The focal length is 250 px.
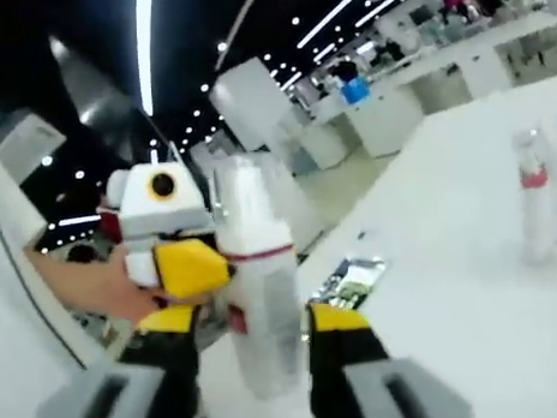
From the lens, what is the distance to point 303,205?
7.258 feet

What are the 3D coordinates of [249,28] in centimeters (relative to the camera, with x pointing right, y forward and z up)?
(-43.8, 353.9, 314.1)

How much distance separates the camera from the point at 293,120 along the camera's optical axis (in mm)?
4035

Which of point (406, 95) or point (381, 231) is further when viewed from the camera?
point (406, 95)

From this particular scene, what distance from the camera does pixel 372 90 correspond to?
2.813 metres

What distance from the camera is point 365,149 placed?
11.678 feet

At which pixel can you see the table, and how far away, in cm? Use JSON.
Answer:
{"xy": [445, 306], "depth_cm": 26.2}

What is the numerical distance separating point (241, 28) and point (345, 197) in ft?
10.878

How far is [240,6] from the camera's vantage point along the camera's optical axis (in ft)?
8.691

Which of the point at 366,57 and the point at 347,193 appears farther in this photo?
the point at 366,57

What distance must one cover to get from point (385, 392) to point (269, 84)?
16.902 feet

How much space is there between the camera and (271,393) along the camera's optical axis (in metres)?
0.095

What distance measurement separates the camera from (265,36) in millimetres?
4088

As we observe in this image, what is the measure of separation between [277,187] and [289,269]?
2033 mm

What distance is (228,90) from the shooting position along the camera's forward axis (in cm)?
430.5

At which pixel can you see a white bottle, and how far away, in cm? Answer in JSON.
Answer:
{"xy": [258, 282], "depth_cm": 9.2}

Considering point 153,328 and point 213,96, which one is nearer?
point 153,328

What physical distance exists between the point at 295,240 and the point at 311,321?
2.096 meters

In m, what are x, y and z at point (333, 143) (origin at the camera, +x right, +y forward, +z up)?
(0.839, 3.663, 0.978)
